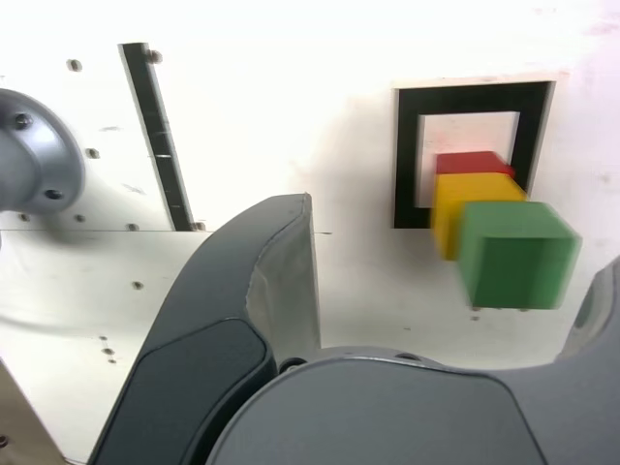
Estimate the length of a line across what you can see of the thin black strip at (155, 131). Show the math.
Actual span ≈ 14.9 cm
Opposite edges: (132, 44), (183, 231)
Span in pixels = √((183 - 132)² + (231 - 44)²) = 194 px
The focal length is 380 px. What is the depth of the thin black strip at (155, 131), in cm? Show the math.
Depth = focal length × actual span / span in pixels = 380 × 14.9 / 194 = 29.2 cm
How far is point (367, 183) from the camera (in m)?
0.289
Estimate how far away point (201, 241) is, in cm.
33.7
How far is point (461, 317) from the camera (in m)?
0.339
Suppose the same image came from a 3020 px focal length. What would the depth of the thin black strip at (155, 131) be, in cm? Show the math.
Depth = focal length × actual span / span in pixels = 3020 × 14.9 / 194 = 231.9 cm
